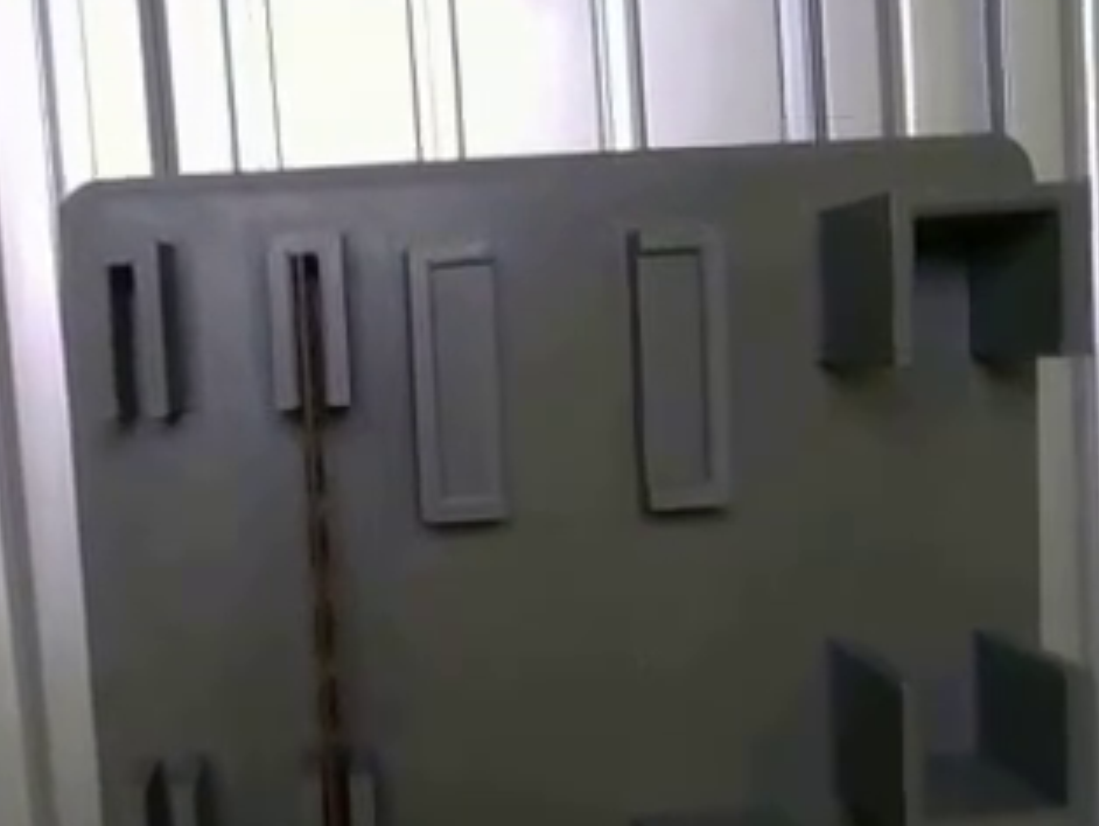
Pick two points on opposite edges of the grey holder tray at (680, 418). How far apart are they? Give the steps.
Physical size ≈ 20.3 cm
Edges: (95, 673), (1035, 619)
Size in pixels = √((1035 - 95)² + (673 - 619)²) = 942 px
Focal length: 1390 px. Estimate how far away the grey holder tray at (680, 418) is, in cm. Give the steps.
Depth = focal length × physical size / size in pixels = 1390 × 20.3 / 942 = 30.0 cm
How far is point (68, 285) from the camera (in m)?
0.287
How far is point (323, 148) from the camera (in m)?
0.294
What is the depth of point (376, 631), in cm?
29.6
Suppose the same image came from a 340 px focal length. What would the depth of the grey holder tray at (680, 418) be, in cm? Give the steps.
Depth = focal length × physical size / size in pixels = 340 × 20.3 / 942 = 7.3 cm
